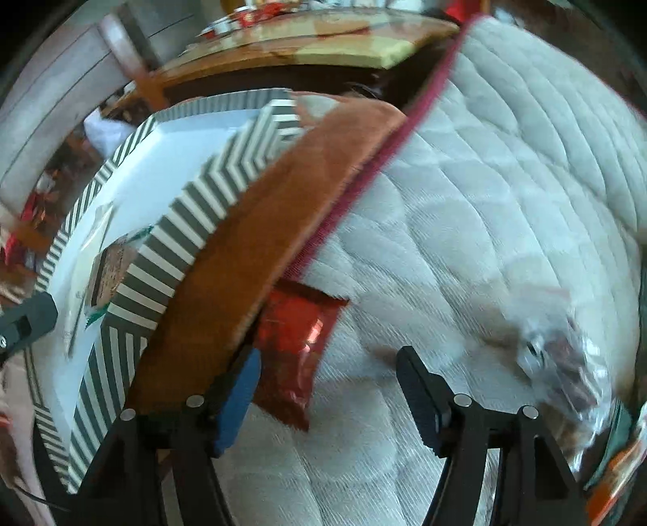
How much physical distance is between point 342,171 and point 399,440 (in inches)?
6.33

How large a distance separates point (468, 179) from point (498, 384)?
5.77 inches

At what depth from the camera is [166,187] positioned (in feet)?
0.55

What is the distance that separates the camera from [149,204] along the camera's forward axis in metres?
0.17

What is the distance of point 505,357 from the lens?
0.359 feet

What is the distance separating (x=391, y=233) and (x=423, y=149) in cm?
9.7

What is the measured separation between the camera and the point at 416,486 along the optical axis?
94 mm

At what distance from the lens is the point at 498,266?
5.08 inches

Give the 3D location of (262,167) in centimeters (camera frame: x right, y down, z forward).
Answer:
(-4.1, -7.7, 14.5)

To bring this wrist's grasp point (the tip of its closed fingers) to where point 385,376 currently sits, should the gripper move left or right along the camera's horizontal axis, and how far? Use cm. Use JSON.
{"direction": "right", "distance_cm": 3.0}

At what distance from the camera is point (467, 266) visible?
5.20 inches

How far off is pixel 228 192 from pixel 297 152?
0.06 m

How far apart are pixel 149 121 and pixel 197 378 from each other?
30.5 centimetres

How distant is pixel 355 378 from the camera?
12.4 cm

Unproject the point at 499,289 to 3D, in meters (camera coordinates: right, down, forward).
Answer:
(0.105, 0.001, 0.124)

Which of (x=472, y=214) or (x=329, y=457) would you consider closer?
(x=329, y=457)

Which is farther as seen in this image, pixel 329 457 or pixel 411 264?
pixel 411 264

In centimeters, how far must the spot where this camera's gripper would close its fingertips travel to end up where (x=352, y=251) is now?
6.4

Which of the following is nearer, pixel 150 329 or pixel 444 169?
pixel 150 329

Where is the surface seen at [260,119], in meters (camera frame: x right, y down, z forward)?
(-0.038, -0.099, 0.119)

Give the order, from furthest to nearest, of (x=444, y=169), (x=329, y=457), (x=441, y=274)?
1. (x=444, y=169)
2. (x=441, y=274)
3. (x=329, y=457)

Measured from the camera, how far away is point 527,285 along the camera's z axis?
121mm

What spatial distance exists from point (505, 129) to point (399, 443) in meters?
0.31

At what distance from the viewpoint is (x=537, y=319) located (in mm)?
113

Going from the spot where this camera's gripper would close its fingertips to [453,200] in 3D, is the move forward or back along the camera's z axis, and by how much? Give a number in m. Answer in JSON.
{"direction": "forward", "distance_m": 0.021}

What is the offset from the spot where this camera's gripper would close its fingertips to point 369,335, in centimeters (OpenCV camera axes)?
(2.3, -1.1, 0.2)

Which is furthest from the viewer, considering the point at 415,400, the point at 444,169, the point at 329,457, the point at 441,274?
the point at 444,169
